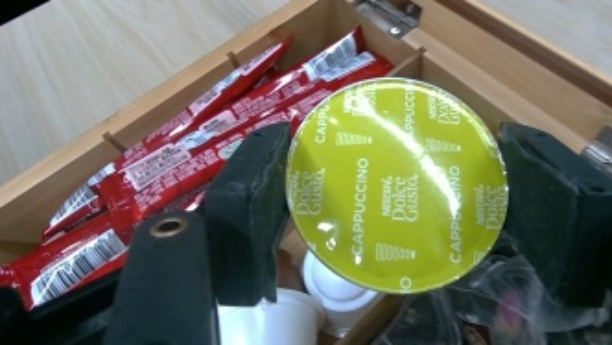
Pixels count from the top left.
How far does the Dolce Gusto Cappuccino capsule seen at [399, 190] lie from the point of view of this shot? 3.3 in
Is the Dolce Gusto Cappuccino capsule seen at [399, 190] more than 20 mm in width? Yes
